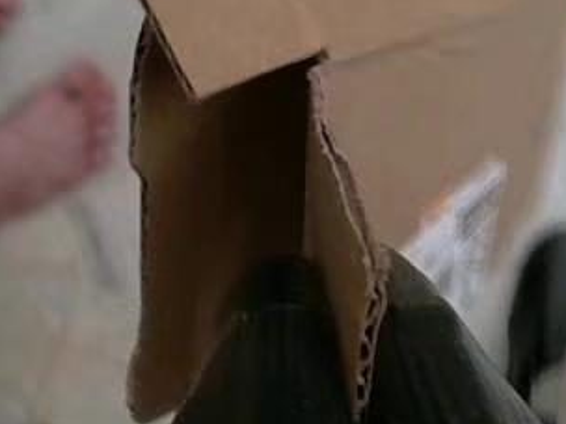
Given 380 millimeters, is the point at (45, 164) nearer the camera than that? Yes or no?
No.
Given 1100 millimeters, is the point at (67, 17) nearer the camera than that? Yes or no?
Yes.
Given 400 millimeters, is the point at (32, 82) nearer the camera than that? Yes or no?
No.
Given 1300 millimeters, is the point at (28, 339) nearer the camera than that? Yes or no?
Yes.
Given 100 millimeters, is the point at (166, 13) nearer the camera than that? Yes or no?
Yes.
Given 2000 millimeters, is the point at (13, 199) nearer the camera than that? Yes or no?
Yes.
